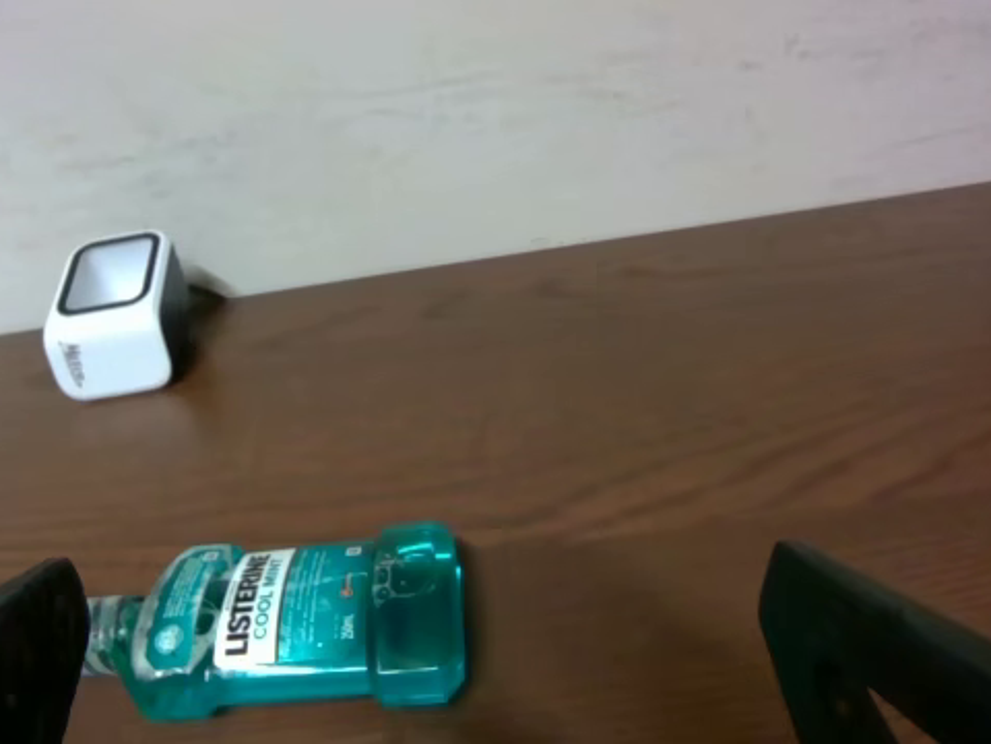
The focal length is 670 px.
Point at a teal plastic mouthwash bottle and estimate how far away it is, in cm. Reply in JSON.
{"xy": [321, 621], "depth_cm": 25.1}
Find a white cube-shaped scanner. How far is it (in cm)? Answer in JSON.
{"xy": [118, 317], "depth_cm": 47.0}
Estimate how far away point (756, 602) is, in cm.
26.8
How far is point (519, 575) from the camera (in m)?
0.300
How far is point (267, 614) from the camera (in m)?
0.256
